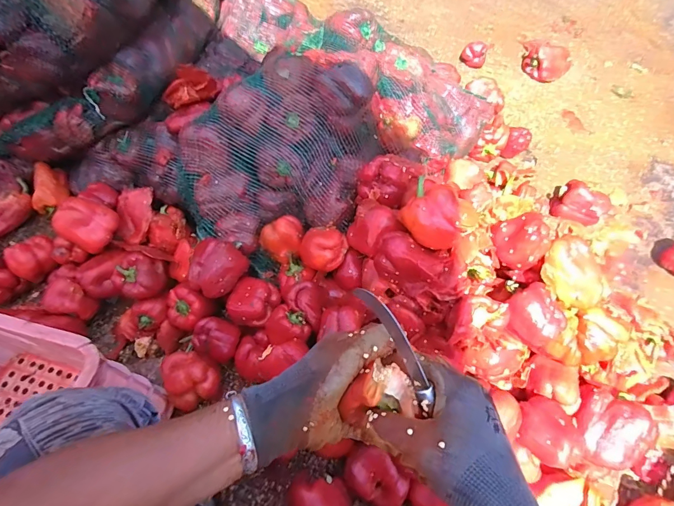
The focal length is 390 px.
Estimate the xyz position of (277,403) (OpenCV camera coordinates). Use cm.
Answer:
(-4.6, 11.6, 30.1)

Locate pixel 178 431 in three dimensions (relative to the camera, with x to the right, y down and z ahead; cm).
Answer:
(-11.2, 12.7, 27.8)

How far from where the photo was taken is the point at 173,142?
2.601 ft

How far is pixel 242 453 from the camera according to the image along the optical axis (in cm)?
28.5

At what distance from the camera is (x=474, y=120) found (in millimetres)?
941

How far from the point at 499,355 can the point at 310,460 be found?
0.36 meters

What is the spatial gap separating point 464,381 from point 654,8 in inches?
75.34

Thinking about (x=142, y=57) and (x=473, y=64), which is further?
(x=473, y=64)

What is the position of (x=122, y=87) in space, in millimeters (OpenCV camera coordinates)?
(-410, -316, 746)

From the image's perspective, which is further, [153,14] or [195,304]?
[153,14]

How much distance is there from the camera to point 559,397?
61.0 cm

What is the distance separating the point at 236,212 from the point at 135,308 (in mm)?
262

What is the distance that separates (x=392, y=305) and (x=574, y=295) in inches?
10.50

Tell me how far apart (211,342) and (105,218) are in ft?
1.06

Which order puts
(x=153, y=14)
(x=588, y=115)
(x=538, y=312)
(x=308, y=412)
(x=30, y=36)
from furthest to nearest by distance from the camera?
(x=588, y=115), (x=153, y=14), (x=30, y=36), (x=538, y=312), (x=308, y=412)

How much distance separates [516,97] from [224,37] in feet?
2.82

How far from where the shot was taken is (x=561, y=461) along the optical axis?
54.3 centimetres

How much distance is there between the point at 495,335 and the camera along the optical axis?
56.4cm

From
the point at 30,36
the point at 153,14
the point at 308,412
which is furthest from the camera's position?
the point at 153,14

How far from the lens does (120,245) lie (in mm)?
785

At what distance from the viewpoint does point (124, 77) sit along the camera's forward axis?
2.520 feet

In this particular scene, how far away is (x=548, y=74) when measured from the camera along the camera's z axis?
1.22m

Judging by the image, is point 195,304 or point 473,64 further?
point 473,64
